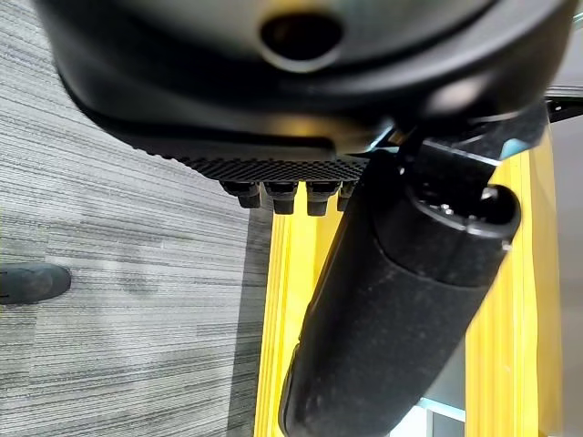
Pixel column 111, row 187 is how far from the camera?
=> 0.522 m
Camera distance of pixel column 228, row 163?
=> 0.078 m
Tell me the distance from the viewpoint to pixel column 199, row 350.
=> 0.633 m
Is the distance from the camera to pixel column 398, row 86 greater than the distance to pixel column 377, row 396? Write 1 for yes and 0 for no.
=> 0
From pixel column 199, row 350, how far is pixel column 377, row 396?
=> 0.661 m
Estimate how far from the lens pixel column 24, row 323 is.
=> 0.438 m
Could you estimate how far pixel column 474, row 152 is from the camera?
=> 0.055 m
